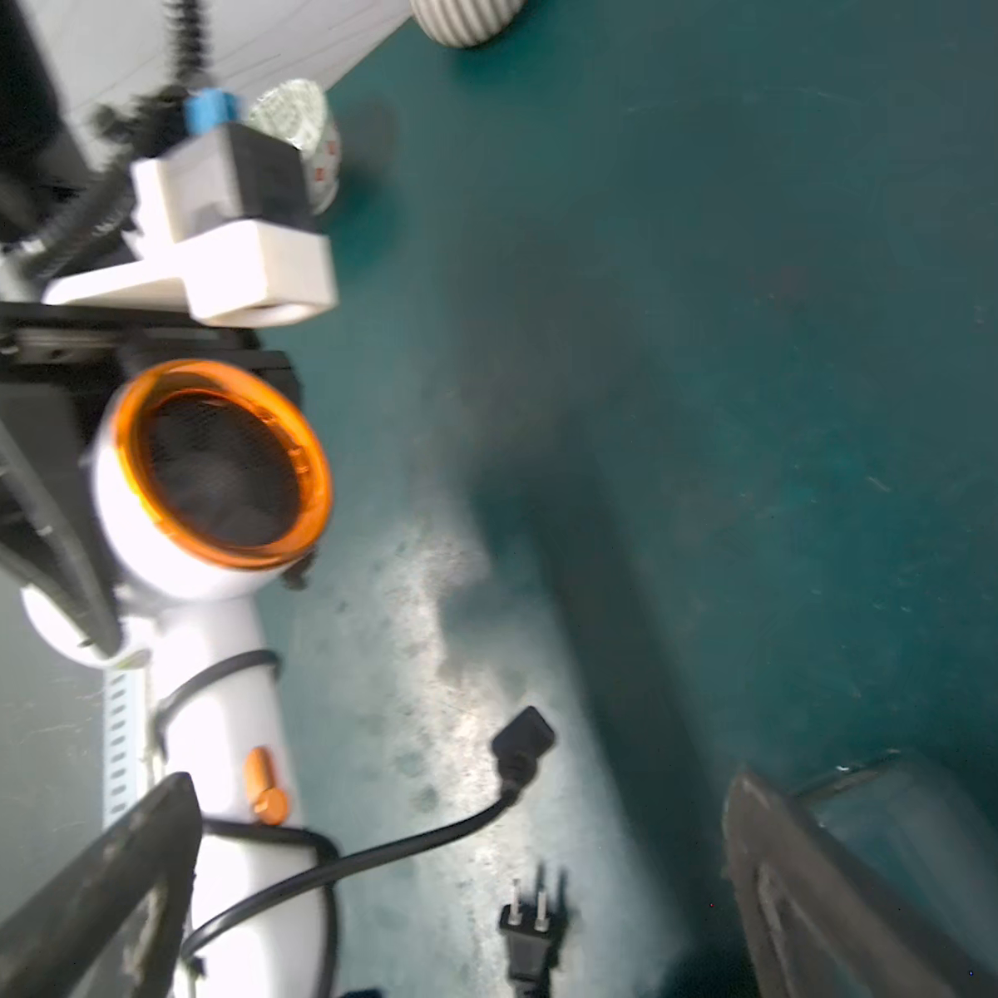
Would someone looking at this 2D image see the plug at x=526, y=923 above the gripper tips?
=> no
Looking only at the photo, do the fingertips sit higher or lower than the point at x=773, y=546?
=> lower
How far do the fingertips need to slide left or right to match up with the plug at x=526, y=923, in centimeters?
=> right: 3.3cm
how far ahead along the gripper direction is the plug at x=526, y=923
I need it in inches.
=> 3.6in
